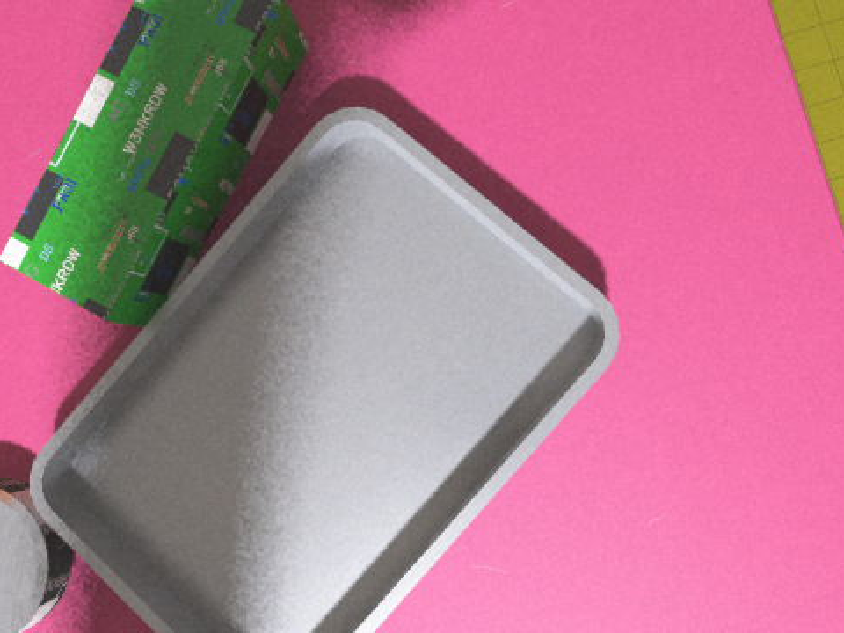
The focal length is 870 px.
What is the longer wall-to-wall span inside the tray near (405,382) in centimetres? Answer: 25.4
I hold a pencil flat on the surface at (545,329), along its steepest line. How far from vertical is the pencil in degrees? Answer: 90
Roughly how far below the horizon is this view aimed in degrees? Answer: 84
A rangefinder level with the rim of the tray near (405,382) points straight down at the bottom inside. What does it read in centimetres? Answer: 3.1
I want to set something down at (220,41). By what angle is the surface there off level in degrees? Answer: 0
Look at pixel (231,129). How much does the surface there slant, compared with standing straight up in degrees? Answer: 0
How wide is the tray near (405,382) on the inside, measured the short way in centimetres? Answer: 17.1
